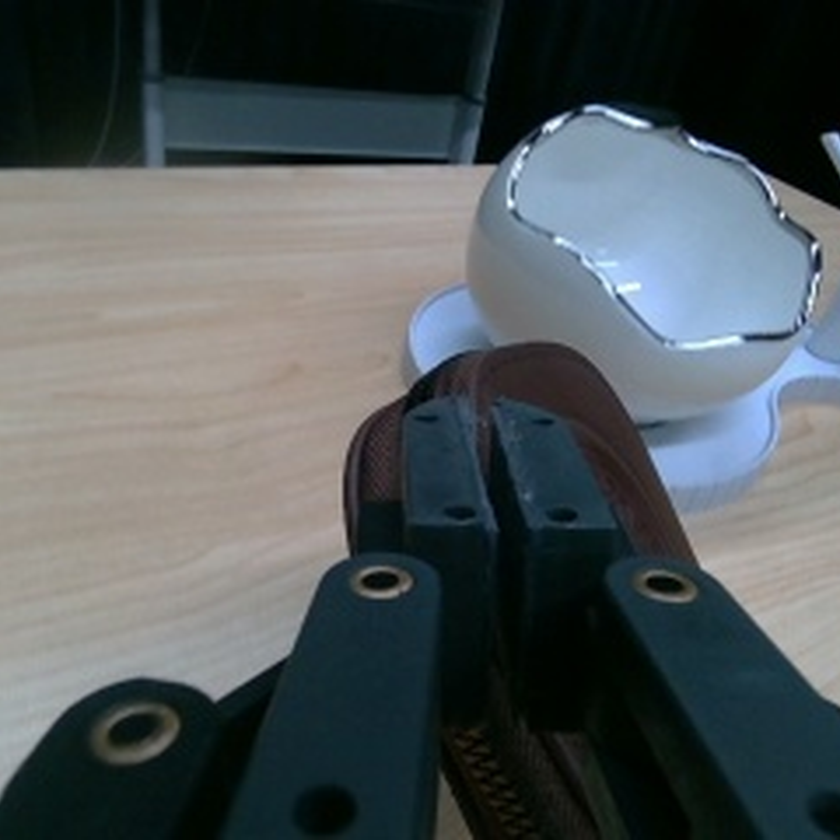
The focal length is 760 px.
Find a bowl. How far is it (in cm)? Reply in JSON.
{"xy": [642, 253], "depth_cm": 34.8}
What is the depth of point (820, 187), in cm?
126.7
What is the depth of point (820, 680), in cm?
24.0
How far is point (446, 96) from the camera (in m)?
1.890
